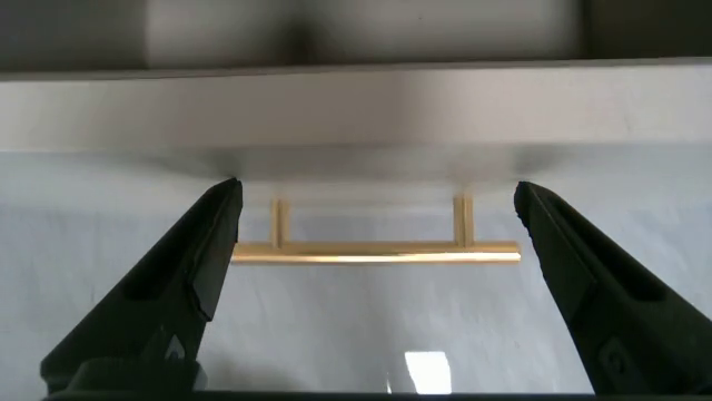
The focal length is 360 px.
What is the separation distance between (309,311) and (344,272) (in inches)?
3.71

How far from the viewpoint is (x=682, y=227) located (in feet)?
2.11

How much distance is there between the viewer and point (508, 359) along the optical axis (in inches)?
25.27

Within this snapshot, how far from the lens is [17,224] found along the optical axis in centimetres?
74.2

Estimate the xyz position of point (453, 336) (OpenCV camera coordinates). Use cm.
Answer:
(17.5, 24.2, 64.8)

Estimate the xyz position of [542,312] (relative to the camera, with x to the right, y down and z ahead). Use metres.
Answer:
(0.330, 0.196, 0.640)

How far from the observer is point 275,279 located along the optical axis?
675mm

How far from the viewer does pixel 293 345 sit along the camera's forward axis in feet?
2.15

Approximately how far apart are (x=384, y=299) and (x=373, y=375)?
139 mm

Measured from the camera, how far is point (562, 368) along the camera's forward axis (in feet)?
2.08

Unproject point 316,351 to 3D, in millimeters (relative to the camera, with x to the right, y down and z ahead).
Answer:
(-70, 269, 651)

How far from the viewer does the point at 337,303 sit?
2.176 ft

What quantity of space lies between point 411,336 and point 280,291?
25.0 cm

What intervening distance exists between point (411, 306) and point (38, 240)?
758mm

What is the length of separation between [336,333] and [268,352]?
0.13 metres

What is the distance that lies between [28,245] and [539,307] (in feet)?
3.28

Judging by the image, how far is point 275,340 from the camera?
25.90 inches

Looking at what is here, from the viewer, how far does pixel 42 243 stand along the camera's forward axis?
73.2 centimetres
